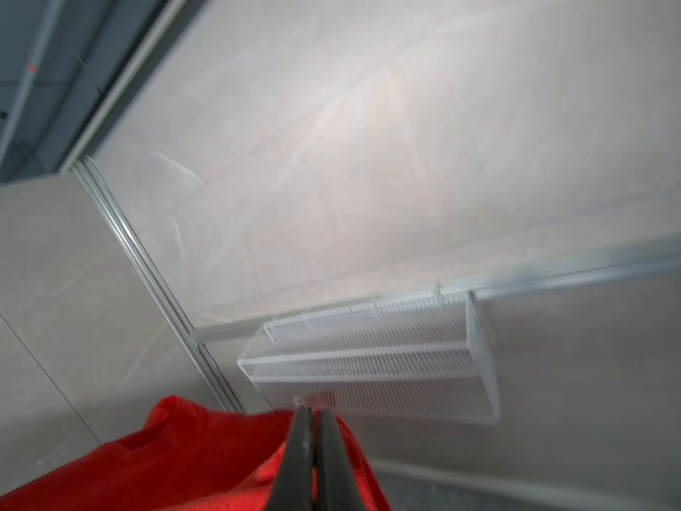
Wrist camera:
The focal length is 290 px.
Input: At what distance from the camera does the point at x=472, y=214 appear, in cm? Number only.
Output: 40.1
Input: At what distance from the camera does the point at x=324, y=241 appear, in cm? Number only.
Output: 50.7
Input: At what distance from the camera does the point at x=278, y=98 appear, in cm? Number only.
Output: 42.6
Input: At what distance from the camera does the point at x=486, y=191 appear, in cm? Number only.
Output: 38.3
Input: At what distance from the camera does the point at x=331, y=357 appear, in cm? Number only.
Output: 46.1
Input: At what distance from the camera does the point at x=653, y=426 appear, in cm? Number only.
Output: 43.2
